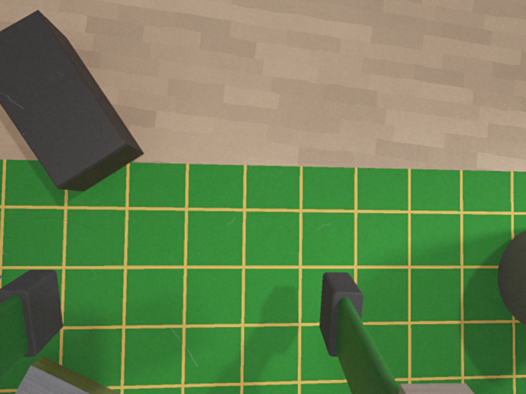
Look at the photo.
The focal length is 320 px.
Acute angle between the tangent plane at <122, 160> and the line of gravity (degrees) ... 0
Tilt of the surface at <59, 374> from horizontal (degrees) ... 89
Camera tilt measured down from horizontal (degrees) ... 85
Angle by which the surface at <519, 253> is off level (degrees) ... 79
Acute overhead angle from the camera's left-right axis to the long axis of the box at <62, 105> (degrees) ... 56
